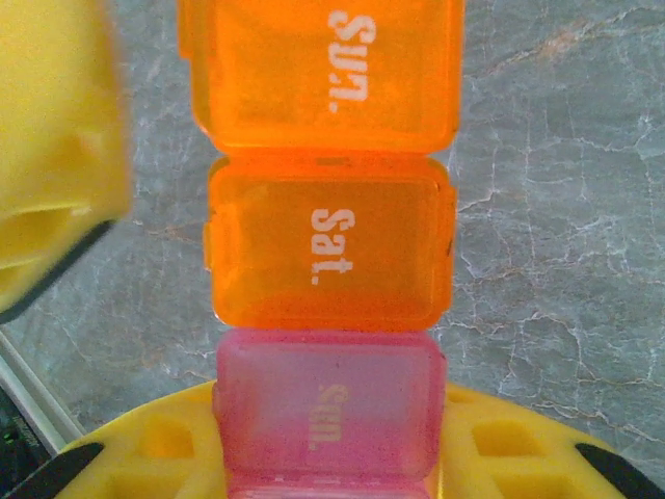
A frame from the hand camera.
> Is the pink box near [322, 404] more than 2 in wide from edge to edge?
no
> Considering only the image's vertical axis, to reach the orange container near [319, 243], which way does the pink box near [322, 404] need to move?
up
